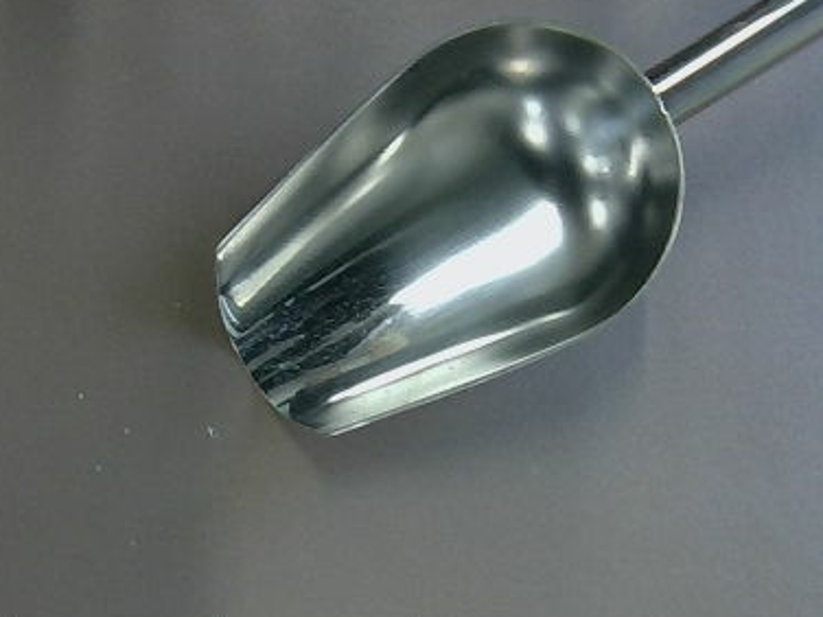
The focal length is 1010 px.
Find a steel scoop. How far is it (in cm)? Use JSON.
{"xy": [489, 208], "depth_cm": 31.3}
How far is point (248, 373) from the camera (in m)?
0.33
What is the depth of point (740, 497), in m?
0.34
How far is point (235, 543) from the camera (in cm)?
33.1
